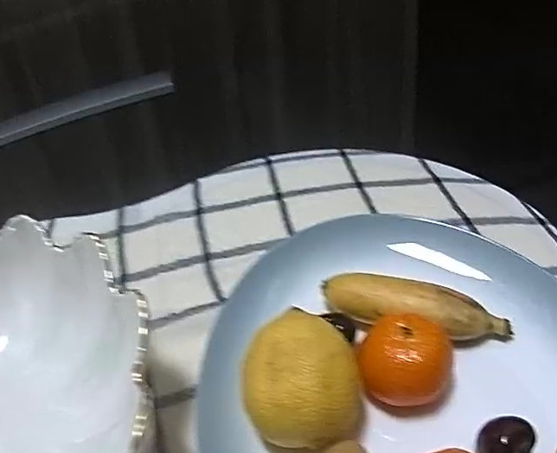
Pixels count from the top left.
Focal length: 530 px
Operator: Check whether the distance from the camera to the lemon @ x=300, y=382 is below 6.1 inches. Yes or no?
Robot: no
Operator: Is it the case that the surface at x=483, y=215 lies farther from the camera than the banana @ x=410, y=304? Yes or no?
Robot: yes
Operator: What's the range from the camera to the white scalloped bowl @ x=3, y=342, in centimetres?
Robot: I'd estimate 30.5 centimetres.
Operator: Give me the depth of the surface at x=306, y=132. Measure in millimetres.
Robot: The camera is 937 millimetres from the surface at x=306, y=132.
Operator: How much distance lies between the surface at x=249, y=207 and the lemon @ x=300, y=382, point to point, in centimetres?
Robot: I'd say 20.6 centimetres.
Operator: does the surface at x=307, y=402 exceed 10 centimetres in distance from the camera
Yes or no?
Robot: yes
